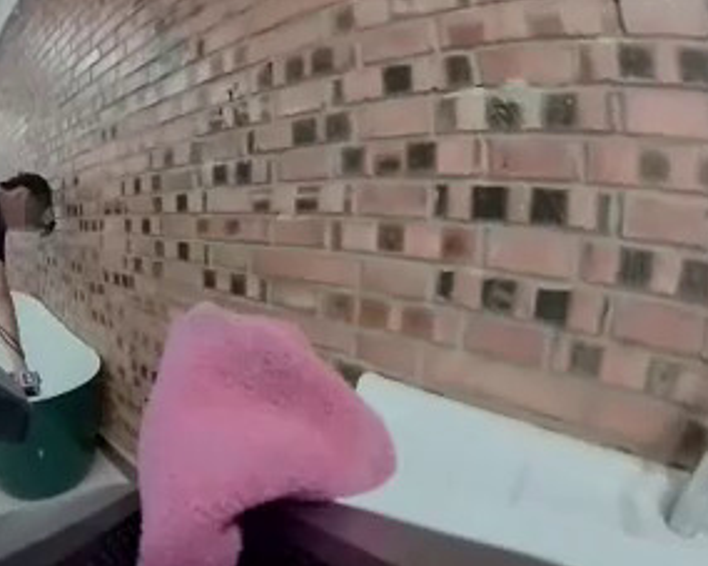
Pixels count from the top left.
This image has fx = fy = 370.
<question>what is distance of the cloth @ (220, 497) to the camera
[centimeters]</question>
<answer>7.1 cm</answer>
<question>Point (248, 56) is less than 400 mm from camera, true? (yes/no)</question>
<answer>No</answer>
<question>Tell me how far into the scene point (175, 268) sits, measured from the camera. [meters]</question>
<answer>0.899 m</answer>
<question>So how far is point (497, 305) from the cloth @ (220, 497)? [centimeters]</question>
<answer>53.8 cm</answer>
